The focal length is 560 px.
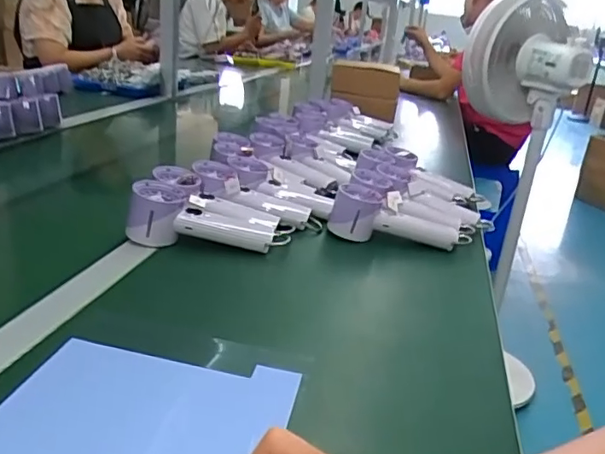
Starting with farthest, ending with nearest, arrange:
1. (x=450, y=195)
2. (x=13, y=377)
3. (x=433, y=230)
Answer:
1. (x=450, y=195)
2. (x=433, y=230)
3. (x=13, y=377)

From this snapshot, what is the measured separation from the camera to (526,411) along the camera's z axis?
159.3 centimetres

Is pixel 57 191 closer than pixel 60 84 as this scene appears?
Yes

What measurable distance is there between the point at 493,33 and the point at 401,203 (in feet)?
2.63

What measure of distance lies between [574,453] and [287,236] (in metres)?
0.45

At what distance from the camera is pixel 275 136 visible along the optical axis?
0.96 m

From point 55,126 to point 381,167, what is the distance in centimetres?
64.7

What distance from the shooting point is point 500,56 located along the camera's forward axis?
1401 mm

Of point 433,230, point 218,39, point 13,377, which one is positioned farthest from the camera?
point 218,39

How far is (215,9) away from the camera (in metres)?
2.49

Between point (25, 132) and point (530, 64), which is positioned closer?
point (25, 132)

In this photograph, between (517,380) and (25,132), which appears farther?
(517,380)

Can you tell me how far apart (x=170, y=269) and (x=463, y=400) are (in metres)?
0.34

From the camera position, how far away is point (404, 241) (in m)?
0.75

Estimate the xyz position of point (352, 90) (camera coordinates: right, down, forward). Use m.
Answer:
(0.144, -0.392, 1.590)

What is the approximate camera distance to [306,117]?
1220 mm

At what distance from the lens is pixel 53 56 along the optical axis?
1.78 meters

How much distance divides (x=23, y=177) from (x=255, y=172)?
508 millimetres

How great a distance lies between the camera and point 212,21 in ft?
8.61

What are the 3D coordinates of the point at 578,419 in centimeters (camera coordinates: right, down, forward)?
(77.1, 53.8, 155.5)

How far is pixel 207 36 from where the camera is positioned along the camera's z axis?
9.134ft

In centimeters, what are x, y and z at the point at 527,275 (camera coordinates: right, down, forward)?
(98.8, 21.1, 243.7)

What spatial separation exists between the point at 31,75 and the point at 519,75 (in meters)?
1.22
